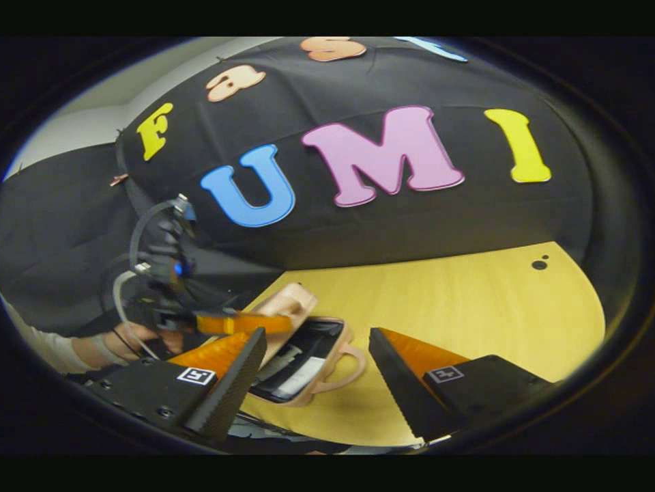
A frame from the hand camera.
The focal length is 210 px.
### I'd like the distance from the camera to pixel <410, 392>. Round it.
From where the picture was taken, pixel <410, 392> is about 7 centimeters away.

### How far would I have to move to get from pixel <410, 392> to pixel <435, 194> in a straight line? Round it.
Between pixel <410, 392> and pixel <435, 194>, the distance is 60 centimeters.

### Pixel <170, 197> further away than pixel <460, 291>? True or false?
true

